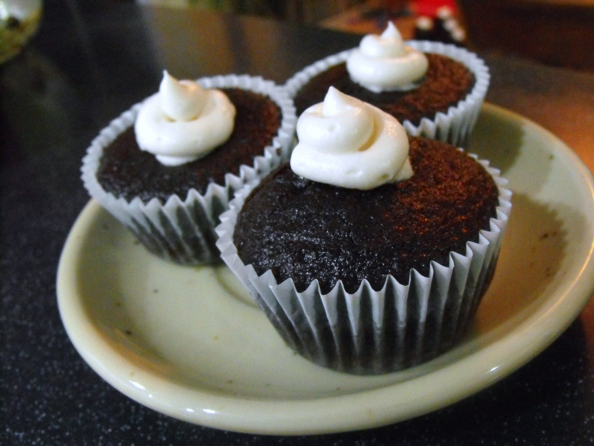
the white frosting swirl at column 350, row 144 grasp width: 3 centimetres
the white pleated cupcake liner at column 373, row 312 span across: 6 centimetres
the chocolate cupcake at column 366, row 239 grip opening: 7 centimetres
